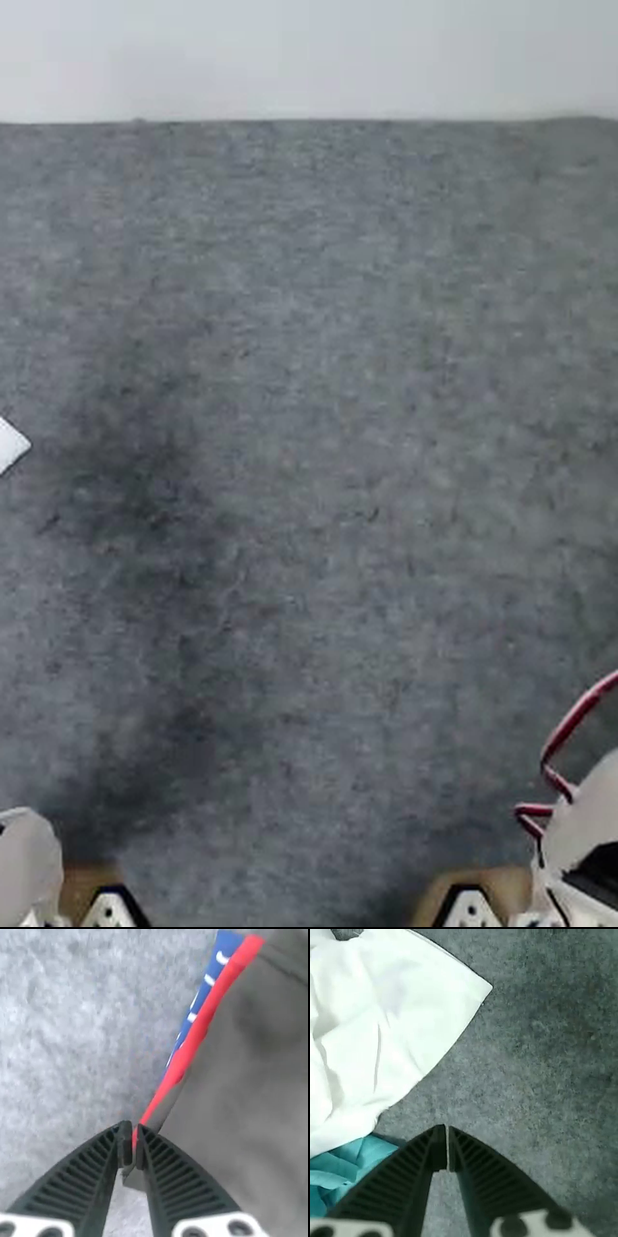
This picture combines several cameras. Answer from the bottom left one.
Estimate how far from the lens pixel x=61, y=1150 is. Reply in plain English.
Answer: Seen from the camera, pixel x=61, y=1150 lies at a depth of 23.6 centimeters.
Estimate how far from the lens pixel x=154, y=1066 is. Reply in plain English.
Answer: Seen from the camera, pixel x=154, y=1066 lies at a depth of 21.3 centimeters.
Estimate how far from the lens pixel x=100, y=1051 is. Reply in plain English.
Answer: Seen from the camera, pixel x=100, y=1051 lies at a depth of 20.7 centimeters.
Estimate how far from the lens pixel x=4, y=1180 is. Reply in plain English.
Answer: Seen from the camera, pixel x=4, y=1180 lies at a depth of 24.4 centimeters.
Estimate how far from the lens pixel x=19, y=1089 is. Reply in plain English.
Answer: Seen from the camera, pixel x=19, y=1089 lies at a depth of 21.4 centimeters.
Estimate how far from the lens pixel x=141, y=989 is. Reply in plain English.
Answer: Seen from the camera, pixel x=141, y=989 lies at a depth of 19.2 centimeters.
